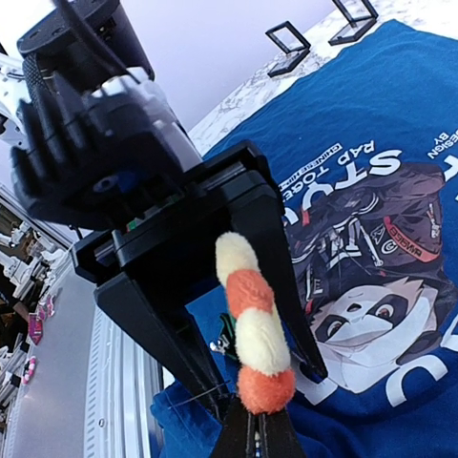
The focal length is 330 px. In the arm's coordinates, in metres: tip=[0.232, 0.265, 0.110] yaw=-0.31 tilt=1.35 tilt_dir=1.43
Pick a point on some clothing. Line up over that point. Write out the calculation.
Clothing: pixel (413, 161)
Where the gripper would land: (348, 427)
Gap right in the image: about 0.093 m
Gap up in the image: about 0.163 m
Image right, in the arm's axes = (cos(yaw), sin(yaw)) = (cos(-0.31), sin(-0.31)) = (0.952, -0.305)
Image up, in the arm's axes = (-sin(yaw), cos(yaw)) = (0.305, 0.952)
Move = gap right * image right + gap up * image up = 0.093 * (0.952, -0.305) + 0.163 * (0.305, 0.952) = (0.138, 0.127) m
New position = tip + move = (0.232, 0.265) + (0.138, 0.127) = (0.370, 0.392) m
Length of the move = sqrt(0.138^2 + 0.127^2) = 0.188 m
Lined up to begin with (within 0.02 m)? 0.188 >= 0.02, so no
